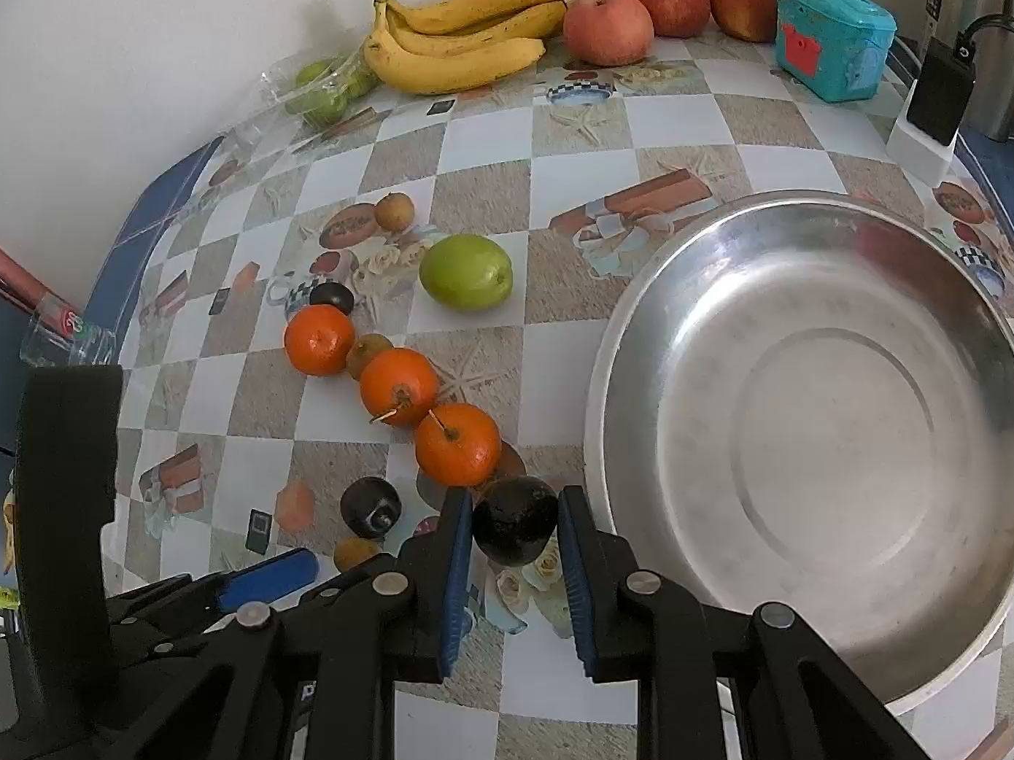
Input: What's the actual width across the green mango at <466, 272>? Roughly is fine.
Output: 47 mm
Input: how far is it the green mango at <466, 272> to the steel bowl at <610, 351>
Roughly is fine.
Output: About 79 mm, straight-line.
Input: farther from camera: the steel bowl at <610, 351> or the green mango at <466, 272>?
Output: The more distant is the green mango.
